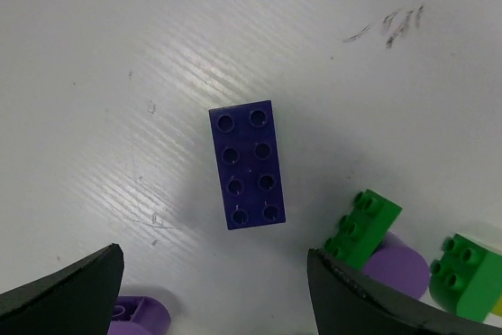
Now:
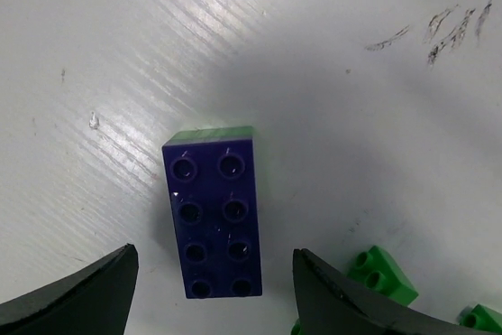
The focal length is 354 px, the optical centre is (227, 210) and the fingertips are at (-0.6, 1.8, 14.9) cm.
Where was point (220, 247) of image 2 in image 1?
[253, 181]
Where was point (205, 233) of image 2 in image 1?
[242, 172]
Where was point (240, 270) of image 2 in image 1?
[268, 198]
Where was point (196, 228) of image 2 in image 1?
[235, 168]
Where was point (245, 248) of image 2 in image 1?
[271, 180]
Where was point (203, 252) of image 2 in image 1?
[241, 186]
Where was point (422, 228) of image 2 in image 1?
[402, 172]
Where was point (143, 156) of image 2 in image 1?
[189, 131]
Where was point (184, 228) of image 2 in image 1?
[226, 168]
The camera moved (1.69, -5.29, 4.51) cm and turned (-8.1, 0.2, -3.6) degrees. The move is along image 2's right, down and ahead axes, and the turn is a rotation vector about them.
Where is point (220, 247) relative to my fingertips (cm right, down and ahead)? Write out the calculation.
Match in image 1: (253, 181)
Lens distortion: small
Without the rotation = (253, 181) rotated by (8.1, -0.2, 3.6) degrees = (256, 131)
Parallax in y = 131 - 247 = -116 px
Pixels from centre = 131 - 210 = -79 px
Depth = (focal length · move down - pixels from centre · move ahead) / parallax = (354 · (-5.29) - (-79) · 4.51) / (-116) = (-1872.66 - (-356.29)) / (-116) = -1516.37 / (-116) = 13.1 cm
Right of the camera = (x - centre x) · depth / focal length = (220 - 227) · 13.1 / 354 = -0.3 cm
Down from the camera = (y - centre y) · depth / focal length = (247 - 210) · 13.1 / 354 = 1.4 cm
From the fingertips = (right, down, depth) - fingertips = (-0.3, 1.4, 13.1) - (-0.6, 1.8, 14.9) = (0.3, -0.4, -1.8) cm
Between the fingers? maybe
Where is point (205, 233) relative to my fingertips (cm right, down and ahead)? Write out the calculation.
Match in image 1: (242, 172)
Lens distortion: small
Without the rotation = (242, 172) rotated by (8.1, -0.2, 3.6) degrees = (245, 121)
Parallax in y = 121 - 233 = -112 px
Pixels from centre = 121 - 210 = -89 px
Depth = (focal length · move down - pixels from centre · move ahead) / parallax = (354 · (-5.29) - (-89) · 4.51) / (-112) = (-1872.66 - (-401.39)) / (-112) = -1471.27 / (-112) = 13.1 cm
Right of the camera = (x - centre x) · depth / focal length = (205 - 227) · 13.1 / 354 = -0.8 cm
Down from the camera = (y - centre y) · depth / focal length = (233 - 210) · 13.1 / 354 = 0.9 cm
From the fingertips = (right, down, depth) - fingertips = (-0.8, 0.9, 13.1) - (-0.6, 1.8, 14.9) = (-0.2, -0.9, -1.8) cm
Between the fingers? no
